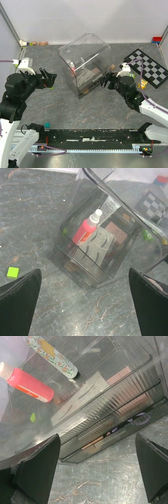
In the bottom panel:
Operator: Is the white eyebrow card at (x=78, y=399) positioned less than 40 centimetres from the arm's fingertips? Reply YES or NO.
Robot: YES
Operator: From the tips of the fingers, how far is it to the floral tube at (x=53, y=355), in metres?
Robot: Something like 0.16 metres.
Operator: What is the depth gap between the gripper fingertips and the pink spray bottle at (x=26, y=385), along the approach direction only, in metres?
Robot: About 0.13 metres, forward only.
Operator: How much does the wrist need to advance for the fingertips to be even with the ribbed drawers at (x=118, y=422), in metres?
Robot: 0.08 metres forward.
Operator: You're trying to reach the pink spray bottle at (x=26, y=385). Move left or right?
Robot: Pretty sure it's left.
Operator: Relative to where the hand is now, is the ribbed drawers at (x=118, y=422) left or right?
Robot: Right, I think.
